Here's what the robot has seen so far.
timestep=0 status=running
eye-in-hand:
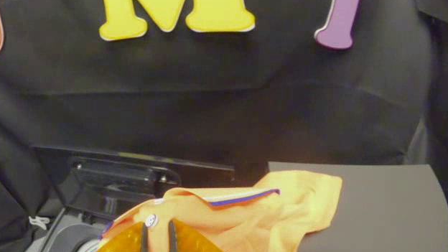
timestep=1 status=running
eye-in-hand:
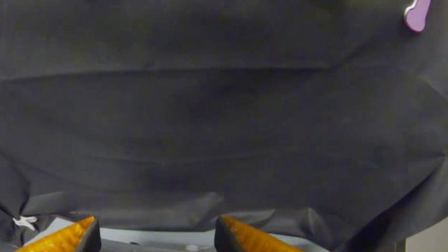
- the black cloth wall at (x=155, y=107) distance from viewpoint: 40.7 centimeters.
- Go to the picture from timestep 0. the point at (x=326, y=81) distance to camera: 62.9 centimeters.
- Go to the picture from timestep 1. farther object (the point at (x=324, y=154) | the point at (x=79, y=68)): The point at (x=324, y=154).
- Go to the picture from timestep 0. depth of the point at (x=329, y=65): 59.2 centimeters.
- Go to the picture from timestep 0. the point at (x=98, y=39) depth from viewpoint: 48.1 centimeters.
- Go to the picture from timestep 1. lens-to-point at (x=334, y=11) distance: 28.3 centimeters.
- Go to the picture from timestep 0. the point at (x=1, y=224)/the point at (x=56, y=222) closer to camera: The point at (x=56, y=222).
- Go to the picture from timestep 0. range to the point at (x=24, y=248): 73.7 centimeters.
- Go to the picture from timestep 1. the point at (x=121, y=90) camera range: 36.4 centimeters.
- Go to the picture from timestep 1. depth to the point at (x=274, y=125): 49.1 centimeters.
